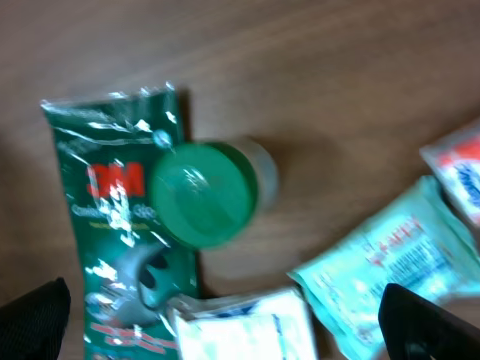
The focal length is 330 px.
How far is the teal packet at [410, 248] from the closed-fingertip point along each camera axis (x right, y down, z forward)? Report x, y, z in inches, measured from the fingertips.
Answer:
(4.7, 0.4, 4.4)
